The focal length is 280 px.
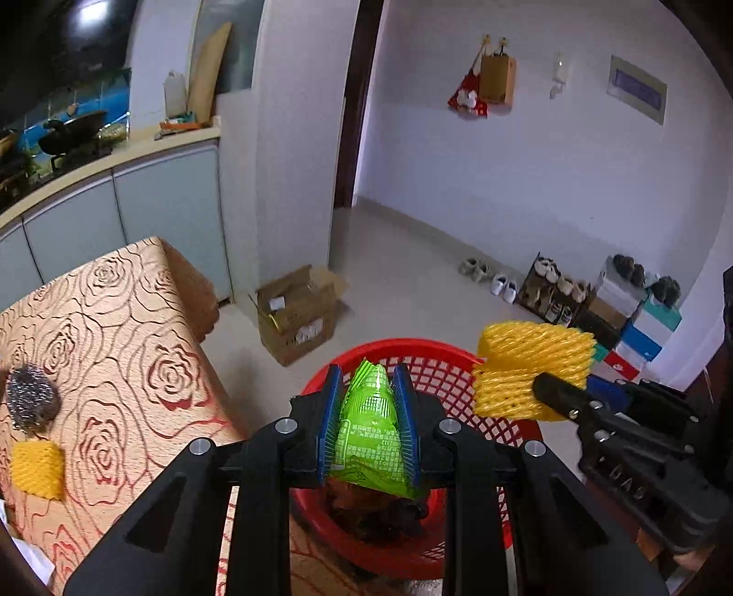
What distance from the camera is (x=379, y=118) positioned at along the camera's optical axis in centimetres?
183.2

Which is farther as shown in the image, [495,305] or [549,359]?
[495,305]

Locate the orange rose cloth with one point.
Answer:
(114,321)

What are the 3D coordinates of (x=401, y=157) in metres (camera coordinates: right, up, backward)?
(0.262, 1.092, -1.894)

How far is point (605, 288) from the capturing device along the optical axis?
1.14 meters

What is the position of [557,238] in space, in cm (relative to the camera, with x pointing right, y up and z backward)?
(116.8, 40.7, -140.8)

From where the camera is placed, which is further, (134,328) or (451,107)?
(451,107)

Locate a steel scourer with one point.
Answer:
(32, 403)

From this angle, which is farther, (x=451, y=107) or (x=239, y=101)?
(x=451, y=107)

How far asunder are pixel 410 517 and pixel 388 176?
219.2cm

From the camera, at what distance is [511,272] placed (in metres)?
1.70

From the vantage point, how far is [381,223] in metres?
2.12

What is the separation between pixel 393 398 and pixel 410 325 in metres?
1.20

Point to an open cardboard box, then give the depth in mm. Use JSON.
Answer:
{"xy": [298, 311], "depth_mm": 927}

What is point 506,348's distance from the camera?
0.15 m

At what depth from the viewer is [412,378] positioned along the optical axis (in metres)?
0.27

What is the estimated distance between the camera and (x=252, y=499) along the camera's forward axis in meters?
0.05

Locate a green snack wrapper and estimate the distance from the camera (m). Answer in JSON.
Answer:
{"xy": [371, 426], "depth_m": 0.090}

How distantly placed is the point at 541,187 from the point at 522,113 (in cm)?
46.7

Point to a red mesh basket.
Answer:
(412,344)

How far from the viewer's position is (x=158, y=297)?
0.802ft

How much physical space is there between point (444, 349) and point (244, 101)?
80.4cm
